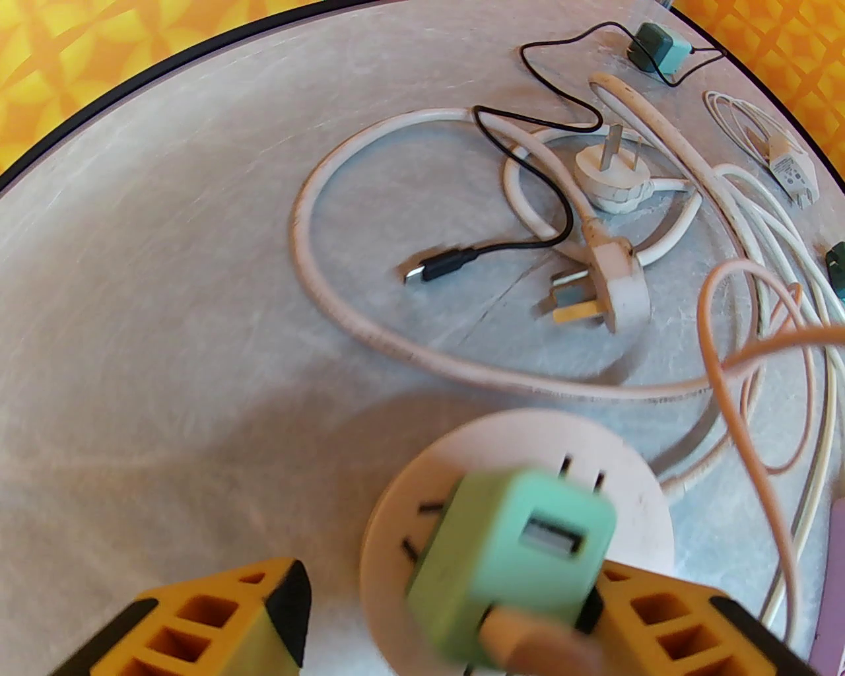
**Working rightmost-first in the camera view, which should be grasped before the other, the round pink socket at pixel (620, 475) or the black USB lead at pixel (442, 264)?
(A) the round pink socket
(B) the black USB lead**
A

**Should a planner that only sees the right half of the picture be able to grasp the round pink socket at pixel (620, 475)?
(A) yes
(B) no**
A

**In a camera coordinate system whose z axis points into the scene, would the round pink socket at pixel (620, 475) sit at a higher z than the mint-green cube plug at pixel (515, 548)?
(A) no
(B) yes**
B

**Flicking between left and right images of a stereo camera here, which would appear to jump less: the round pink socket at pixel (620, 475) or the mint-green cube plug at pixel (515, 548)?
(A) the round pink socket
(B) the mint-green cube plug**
A

